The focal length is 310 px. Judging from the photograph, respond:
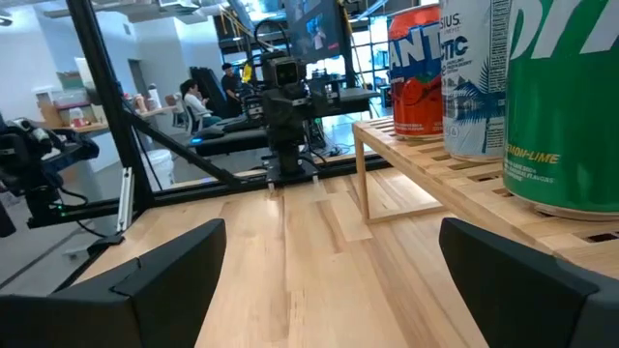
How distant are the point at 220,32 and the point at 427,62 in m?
5.343

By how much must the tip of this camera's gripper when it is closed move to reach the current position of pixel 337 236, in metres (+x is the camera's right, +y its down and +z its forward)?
(0.038, 0.077, 0.389)

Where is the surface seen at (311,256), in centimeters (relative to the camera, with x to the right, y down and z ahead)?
(0.8, 11.6, 45.1)

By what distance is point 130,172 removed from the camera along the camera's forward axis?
717 millimetres

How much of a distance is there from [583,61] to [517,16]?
0.126 feet

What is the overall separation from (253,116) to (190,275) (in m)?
0.510

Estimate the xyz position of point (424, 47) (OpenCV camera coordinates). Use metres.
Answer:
(0.106, -0.115, 0.280)

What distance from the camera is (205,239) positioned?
0.291 feet

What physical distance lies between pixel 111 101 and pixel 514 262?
30.91 inches

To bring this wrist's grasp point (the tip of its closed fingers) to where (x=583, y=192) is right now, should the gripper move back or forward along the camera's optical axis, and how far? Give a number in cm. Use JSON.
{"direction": "forward", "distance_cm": 2.6}

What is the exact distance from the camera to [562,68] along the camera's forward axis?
12.9 centimetres

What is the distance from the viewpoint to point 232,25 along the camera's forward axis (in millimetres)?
4911

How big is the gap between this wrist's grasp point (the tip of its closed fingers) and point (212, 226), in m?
0.042

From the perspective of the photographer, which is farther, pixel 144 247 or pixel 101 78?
pixel 101 78

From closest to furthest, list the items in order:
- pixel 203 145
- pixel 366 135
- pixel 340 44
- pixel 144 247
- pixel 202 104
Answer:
pixel 366 135
pixel 144 247
pixel 340 44
pixel 203 145
pixel 202 104

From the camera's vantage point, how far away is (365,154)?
859mm

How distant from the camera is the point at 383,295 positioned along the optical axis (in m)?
0.355

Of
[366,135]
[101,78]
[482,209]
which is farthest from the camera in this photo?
[101,78]

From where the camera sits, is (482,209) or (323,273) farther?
(323,273)

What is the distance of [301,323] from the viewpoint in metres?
0.333

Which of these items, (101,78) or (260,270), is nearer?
(260,270)

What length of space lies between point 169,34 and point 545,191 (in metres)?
5.726

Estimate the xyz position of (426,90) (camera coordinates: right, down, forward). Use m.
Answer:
(0.112, -0.080, 0.292)

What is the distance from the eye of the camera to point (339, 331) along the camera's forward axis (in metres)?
0.316

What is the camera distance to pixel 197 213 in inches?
26.71

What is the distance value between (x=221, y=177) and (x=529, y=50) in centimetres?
68.6

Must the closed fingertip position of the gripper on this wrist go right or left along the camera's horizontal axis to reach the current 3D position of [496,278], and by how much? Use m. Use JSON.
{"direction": "right", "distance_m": 0.038}
